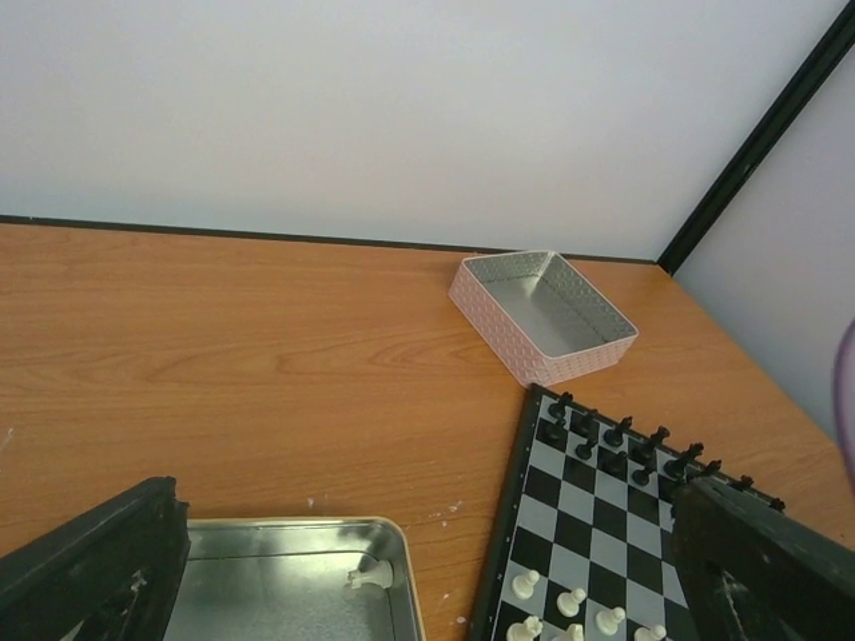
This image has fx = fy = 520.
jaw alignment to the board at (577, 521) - right by 125 mm / down by 262 mm
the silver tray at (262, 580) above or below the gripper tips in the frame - below
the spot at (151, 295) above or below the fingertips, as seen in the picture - above
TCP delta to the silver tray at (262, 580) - left by 109 mm / down by 226 mm / forward by 166 mm
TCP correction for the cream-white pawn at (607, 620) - right by 128 mm / down by 278 mm
